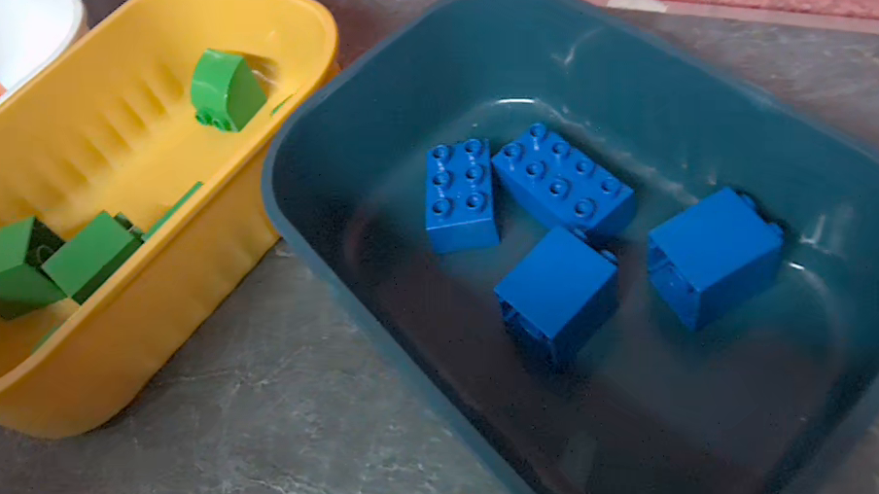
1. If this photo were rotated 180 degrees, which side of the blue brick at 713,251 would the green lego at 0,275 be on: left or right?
Right
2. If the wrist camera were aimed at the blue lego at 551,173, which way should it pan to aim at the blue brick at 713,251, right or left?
Right
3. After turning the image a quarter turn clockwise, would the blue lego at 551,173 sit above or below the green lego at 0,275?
Below
